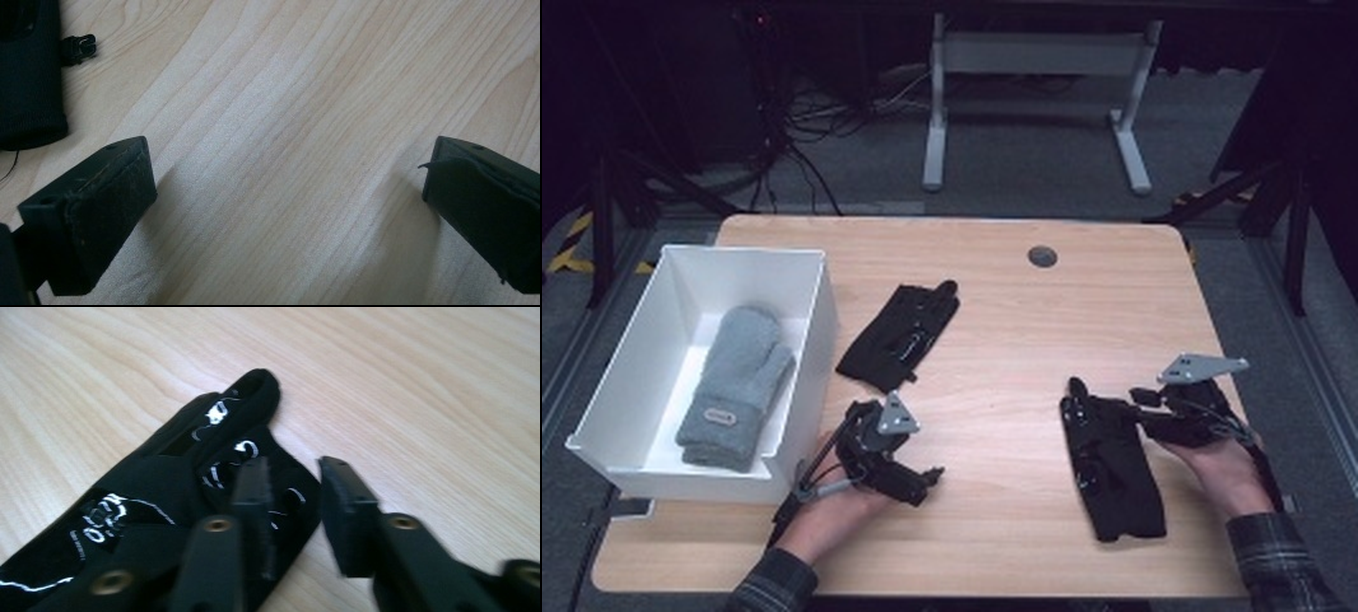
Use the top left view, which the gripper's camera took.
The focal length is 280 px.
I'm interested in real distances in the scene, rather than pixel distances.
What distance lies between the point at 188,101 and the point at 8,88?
0.203ft

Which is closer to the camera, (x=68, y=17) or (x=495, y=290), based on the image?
(x=495, y=290)

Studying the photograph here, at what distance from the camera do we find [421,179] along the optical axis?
0.097 metres

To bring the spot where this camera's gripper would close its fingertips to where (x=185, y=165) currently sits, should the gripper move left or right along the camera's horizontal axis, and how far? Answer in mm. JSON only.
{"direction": "left", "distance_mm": 40}

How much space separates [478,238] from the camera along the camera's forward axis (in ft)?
0.222

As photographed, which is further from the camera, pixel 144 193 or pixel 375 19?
pixel 375 19

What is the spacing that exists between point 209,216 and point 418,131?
8.3 centimetres

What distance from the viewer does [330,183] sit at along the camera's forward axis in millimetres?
97

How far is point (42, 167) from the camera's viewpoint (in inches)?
3.90

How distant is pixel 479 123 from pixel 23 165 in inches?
6.74

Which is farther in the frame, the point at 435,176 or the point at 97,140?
the point at 97,140

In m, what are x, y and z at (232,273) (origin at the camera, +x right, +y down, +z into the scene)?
(-0.012, 0.038, 0.086)

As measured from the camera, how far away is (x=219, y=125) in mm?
106

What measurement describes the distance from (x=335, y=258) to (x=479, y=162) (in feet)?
0.158

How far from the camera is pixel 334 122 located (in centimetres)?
10.6

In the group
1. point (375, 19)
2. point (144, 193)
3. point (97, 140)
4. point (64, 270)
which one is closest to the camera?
point (64, 270)

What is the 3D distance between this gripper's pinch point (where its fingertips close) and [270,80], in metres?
0.033

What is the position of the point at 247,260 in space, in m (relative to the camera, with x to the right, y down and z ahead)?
(-0.007, 0.034, 0.087)

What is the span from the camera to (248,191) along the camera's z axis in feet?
0.314

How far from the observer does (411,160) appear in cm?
10.0

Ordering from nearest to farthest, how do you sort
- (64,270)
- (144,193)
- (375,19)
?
(64,270)
(144,193)
(375,19)

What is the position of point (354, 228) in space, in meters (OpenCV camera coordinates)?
(0.028, 0.025, 0.091)

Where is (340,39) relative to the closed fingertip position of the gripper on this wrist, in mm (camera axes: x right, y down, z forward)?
(21, -52, 11)

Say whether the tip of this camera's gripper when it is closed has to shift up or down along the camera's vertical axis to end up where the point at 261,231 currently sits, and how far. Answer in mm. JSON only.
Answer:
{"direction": "down", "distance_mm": 24}

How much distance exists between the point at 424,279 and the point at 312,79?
3.19 inches

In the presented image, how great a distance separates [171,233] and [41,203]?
0.144ft

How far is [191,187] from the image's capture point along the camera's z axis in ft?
0.316
